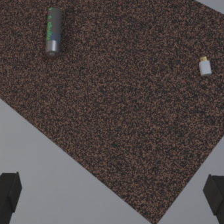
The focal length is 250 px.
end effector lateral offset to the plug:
right by 13.3 centimeters
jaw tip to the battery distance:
29.6 centimeters
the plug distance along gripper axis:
22.2 centimeters
